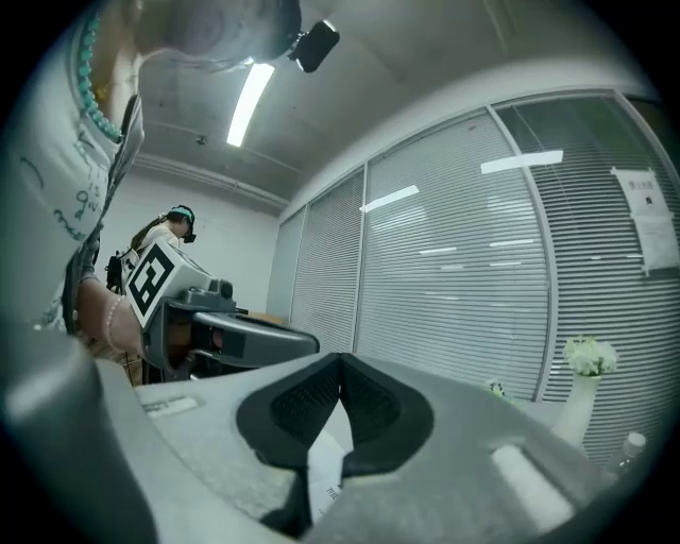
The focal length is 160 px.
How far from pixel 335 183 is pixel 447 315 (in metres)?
1.741

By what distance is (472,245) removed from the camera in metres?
0.673

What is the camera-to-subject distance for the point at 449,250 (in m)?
0.760

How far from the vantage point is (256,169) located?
2.681m

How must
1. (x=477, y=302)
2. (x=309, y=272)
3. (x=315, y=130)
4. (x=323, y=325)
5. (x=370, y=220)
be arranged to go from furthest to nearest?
(x=315, y=130), (x=309, y=272), (x=323, y=325), (x=370, y=220), (x=477, y=302)

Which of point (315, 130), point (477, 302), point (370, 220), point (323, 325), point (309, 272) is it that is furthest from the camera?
point (315, 130)

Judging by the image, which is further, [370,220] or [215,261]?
[215,261]

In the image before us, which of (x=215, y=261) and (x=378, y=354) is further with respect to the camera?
(x=215, y=261)

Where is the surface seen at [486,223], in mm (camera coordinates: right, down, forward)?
(729, -257, 626)

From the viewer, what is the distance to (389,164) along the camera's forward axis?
1.186 meters

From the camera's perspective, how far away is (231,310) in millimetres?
154

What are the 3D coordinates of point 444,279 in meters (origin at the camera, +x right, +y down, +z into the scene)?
(0.543, 0.029, 0.760)

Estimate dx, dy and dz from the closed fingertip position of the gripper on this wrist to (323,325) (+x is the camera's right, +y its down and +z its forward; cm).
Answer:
(-16.2, 42.4, 133.6)

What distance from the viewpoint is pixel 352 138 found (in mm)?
1688

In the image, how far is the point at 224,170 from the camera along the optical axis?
2.306 metres

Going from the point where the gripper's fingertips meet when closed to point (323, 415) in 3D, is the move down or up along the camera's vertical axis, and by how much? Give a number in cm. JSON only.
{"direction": "down", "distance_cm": 4.0}

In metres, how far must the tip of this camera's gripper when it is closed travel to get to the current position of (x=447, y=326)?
0.833

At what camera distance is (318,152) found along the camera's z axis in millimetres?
2392

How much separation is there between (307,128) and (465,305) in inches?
122.65

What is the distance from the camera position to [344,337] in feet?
3.990

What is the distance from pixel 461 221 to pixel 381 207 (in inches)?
23.93

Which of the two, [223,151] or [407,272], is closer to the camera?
[407,272]

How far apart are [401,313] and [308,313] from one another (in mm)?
1049

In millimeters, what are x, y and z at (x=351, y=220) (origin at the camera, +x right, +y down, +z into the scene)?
(87, -497, 1428)

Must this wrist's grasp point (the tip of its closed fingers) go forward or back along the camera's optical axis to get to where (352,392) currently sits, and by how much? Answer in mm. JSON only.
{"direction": "back", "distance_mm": 19}

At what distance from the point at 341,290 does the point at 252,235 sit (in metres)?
2.476

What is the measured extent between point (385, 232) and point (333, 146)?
1910mm
